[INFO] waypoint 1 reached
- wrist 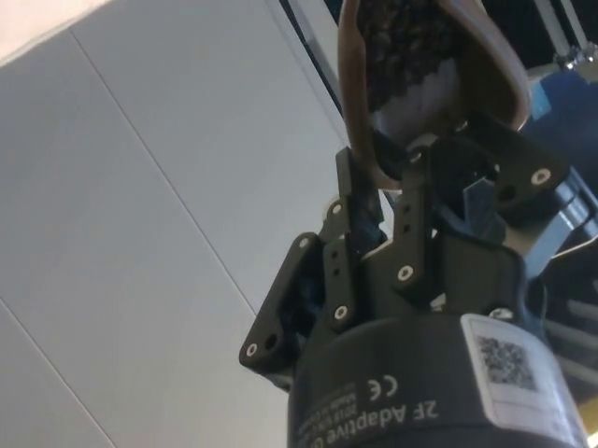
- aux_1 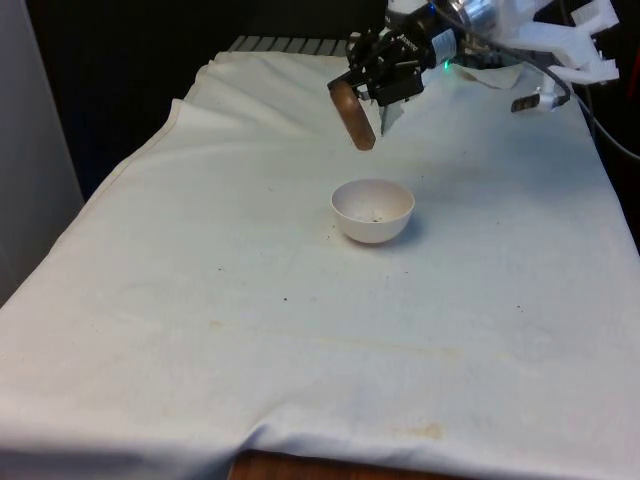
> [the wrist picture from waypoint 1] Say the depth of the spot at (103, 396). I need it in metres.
1.27
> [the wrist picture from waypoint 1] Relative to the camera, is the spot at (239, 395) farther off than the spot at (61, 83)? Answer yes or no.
Yes
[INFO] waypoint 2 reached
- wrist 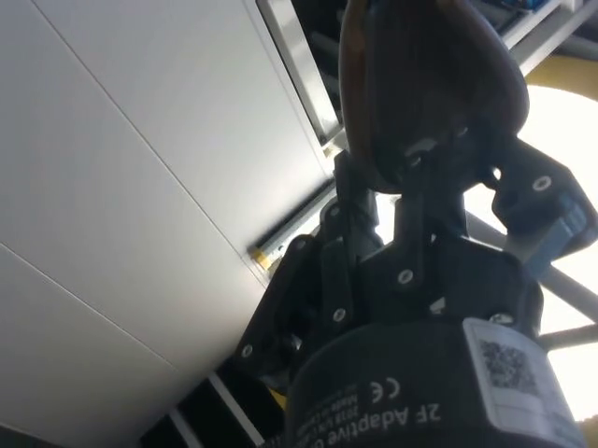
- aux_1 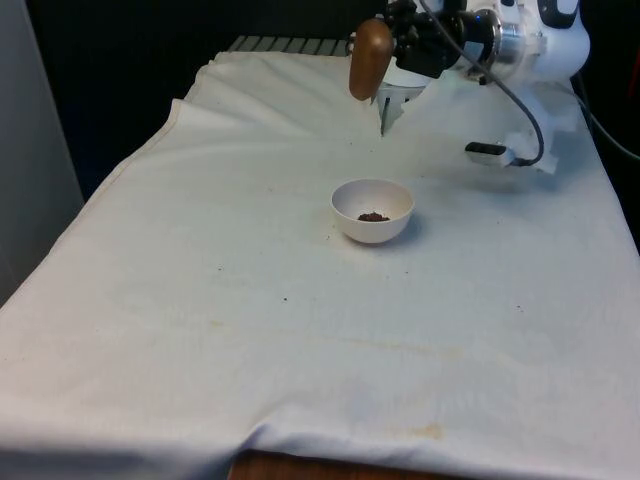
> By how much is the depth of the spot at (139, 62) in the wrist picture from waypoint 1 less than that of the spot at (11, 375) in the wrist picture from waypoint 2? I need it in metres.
0.59
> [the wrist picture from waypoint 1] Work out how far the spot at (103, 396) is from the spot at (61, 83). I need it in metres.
0.68
